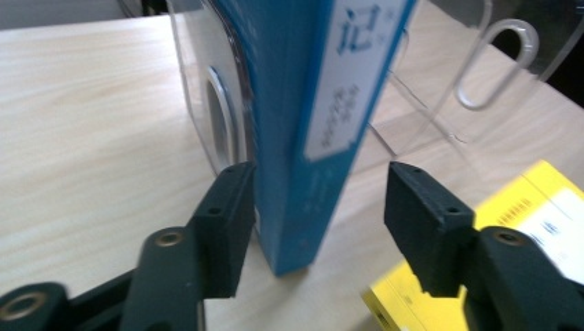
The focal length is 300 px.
Report the depth value at the blue book located at [303, 131]. (Unit: inches) Number only. -> 3.9
distance from camera to the spot at [291, 309] (inches)? Number only. -> 7.3
Tell me the distance between the spot at [124, 222] and the blue book located at [303, 131]. (Unit: inches) Number only. -> 6.3
How far do you reckon the spot at [51, 164] is from the spot at [13, 179] (inches)? Number only. -> 0.9
What is the true 3D distance from the spot at [383, 113] to the spot at [110, 145] (inches)? Number only. -> 10.1
What's the spatial distance between the spot at [291, 309] and the spot at [416, 108] (inches)? Number only. -> 10.0
Please tell me the depth of the spot at [416, 108] as seen from the camera. (Unit: inches) Number only. -> 13.1
i need the depth for the spot at [13, 179]
(Unit: inches) Number only. -> 7.8
